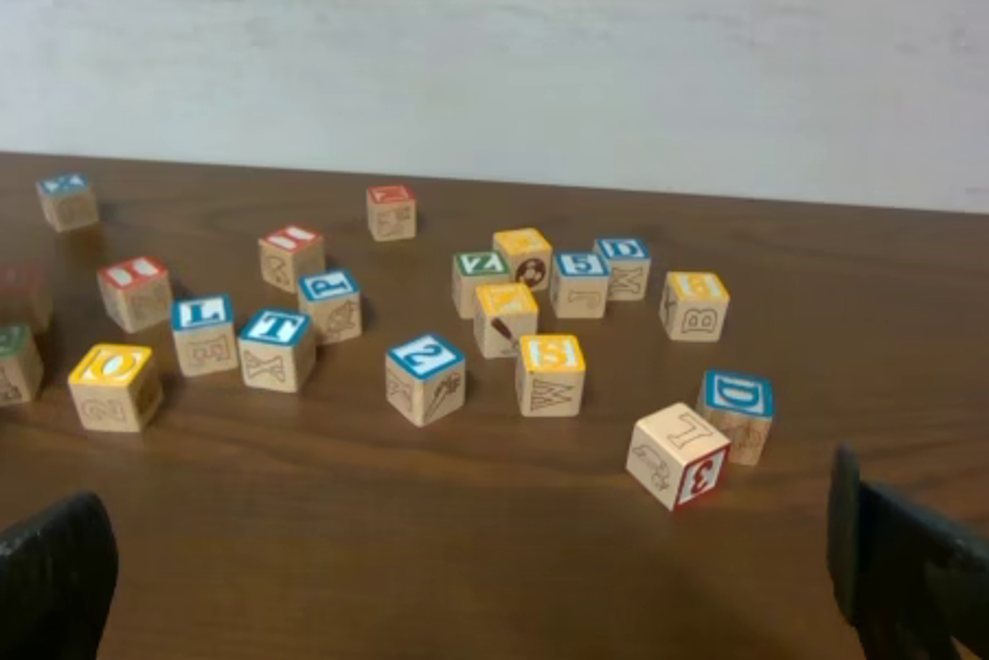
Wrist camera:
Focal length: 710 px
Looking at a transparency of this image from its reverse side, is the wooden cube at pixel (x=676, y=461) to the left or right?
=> left
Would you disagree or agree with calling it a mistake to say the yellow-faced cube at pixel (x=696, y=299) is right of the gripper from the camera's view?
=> disagree
